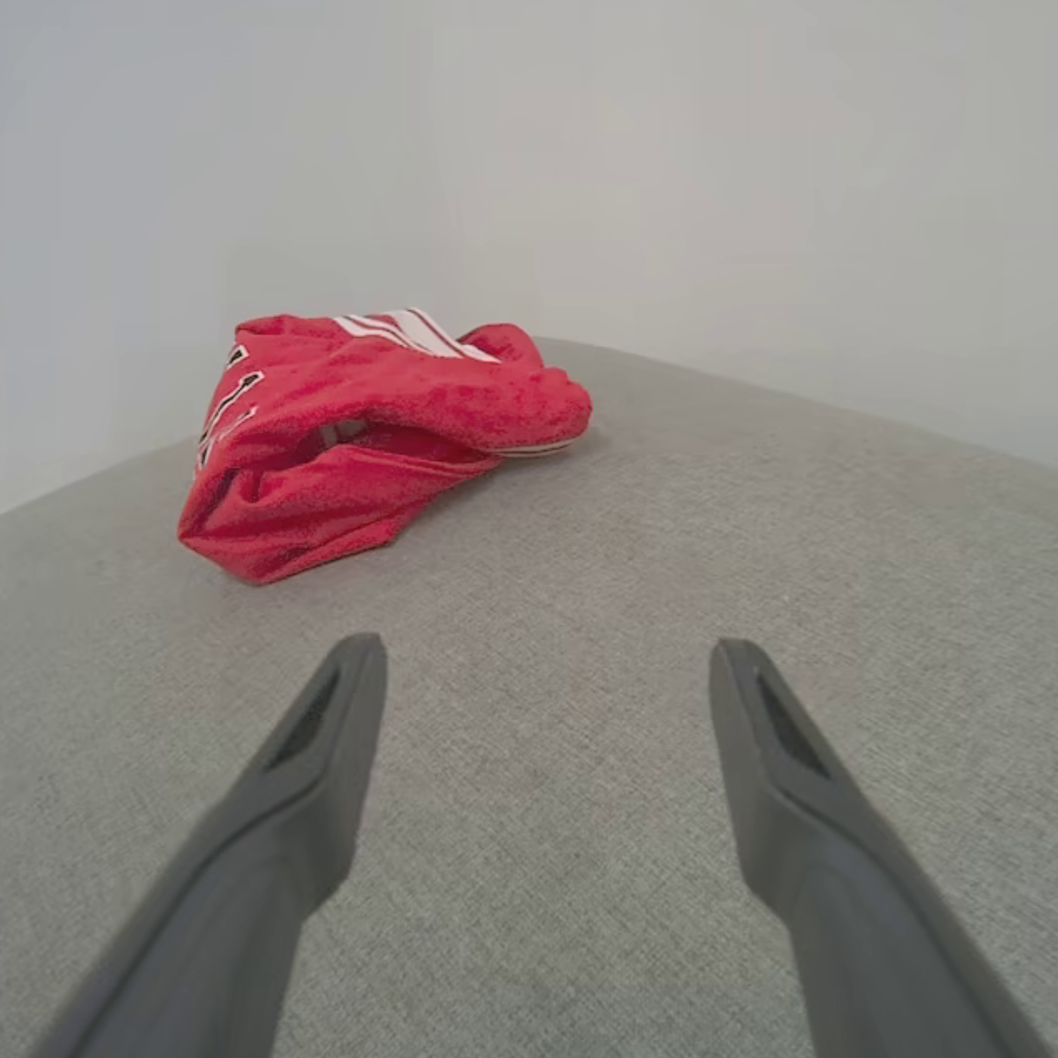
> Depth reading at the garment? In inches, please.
Around 14.1 inches
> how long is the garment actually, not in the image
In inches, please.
Around 6.6 inches
